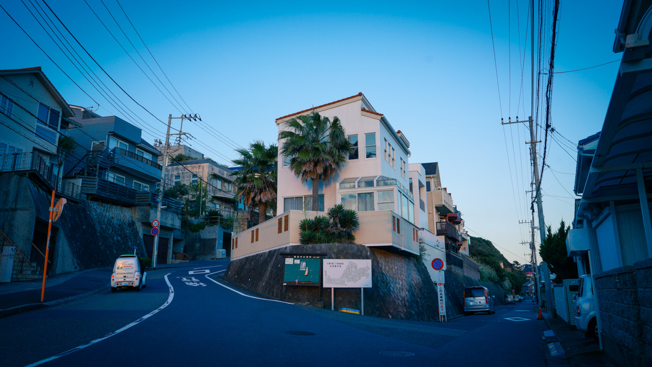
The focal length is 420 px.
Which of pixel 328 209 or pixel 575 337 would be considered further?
pixel 328 209

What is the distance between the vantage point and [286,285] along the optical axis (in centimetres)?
1897

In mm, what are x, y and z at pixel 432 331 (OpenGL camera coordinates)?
(3210, -4473, -12703)

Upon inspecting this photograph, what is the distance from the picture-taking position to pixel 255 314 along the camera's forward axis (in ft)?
43.4

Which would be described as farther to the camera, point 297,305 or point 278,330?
point 297,305

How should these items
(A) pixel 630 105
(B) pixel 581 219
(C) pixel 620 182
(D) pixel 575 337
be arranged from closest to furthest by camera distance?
(A) pixel 630 105 → (C) pixel 620 182 → (D) pixel 575 337 → (B) pixel 581 219

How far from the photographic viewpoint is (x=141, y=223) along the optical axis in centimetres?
4169

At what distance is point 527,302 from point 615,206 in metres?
71.3

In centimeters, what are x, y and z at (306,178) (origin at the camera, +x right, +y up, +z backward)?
(-122, 30, -2612)

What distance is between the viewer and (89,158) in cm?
3947

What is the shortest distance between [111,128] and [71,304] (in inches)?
1247

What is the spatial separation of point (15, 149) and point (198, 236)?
87.2ft

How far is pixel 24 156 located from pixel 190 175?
32887 millimetres

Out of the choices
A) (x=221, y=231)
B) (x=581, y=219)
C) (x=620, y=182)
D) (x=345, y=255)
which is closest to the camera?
(x=620, y=182)

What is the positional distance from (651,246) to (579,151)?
344cm

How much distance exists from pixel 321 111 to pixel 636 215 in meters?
21.6

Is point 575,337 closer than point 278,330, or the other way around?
point 278,330

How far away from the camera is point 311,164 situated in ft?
83.6

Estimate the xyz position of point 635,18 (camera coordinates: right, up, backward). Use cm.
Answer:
(352, 188, -478)

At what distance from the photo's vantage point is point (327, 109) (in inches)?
1168

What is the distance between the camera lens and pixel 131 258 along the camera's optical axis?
66.5 ft

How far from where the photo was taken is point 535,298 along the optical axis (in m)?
57.8

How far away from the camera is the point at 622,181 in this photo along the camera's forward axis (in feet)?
31.3
